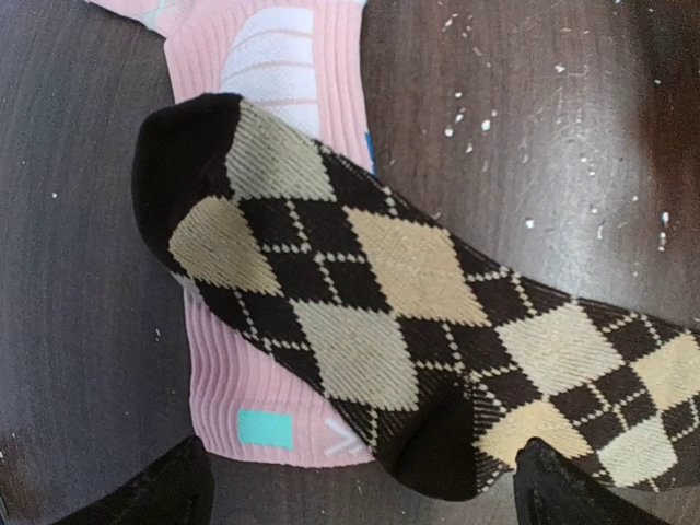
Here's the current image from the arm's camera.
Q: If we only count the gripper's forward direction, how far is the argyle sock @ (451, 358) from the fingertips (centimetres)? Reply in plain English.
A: In the pointing direction, the distance still to close between the jaws and the argyle sock @ (451, 358) is 3.8 centimetres.
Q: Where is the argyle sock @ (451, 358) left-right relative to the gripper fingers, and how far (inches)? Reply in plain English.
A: The arm's lateral step to align the jaws with the argyle sock @ (451, 358) is 1.2 inches to the right.
